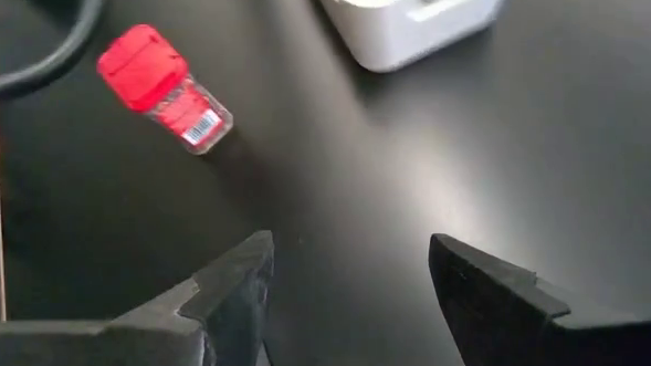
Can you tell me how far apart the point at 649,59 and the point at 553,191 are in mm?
119

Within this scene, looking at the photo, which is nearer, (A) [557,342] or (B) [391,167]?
(A) [557,342]

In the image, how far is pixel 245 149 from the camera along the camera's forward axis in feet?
0.97

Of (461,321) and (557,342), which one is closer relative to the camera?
(557,342)

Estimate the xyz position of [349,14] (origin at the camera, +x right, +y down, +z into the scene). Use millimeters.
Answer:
(16, -110, 234)

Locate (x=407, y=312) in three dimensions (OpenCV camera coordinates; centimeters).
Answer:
(5.2, 8.3, 22.9)

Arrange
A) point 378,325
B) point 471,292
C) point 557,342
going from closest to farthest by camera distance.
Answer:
point 557,342 < point 471,292 < point 378,325

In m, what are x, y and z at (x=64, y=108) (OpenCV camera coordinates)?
(-0.265, -0.075, 0.356)

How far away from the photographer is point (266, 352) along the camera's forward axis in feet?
0.79

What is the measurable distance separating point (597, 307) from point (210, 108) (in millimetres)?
269

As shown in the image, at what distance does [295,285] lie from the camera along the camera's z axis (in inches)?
9.85

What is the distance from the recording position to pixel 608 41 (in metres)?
0.26

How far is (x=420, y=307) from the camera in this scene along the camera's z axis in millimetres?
229

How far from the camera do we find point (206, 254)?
27.2cm

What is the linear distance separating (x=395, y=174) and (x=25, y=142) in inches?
14.45

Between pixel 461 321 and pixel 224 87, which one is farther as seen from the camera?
pixel 224 87

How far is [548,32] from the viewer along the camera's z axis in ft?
0.89

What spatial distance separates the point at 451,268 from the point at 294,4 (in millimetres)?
315

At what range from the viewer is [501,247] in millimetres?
230

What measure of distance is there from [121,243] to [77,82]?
7.61 inches

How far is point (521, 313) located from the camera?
0.214 ft

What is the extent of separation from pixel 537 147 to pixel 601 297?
10.0 centimetres

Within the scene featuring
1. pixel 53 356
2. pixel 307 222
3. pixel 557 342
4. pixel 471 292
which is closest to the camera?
pixel 53 356
